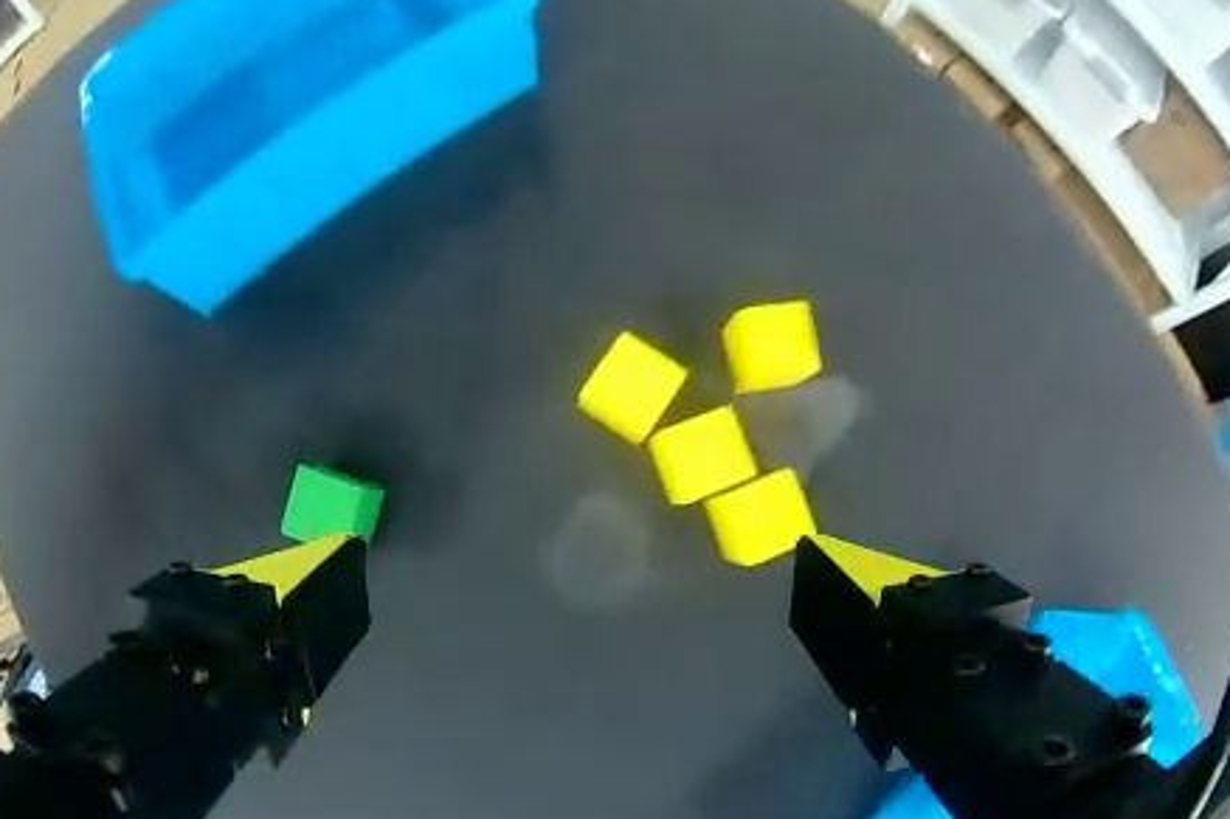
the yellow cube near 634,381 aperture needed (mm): 30
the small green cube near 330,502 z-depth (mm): 206
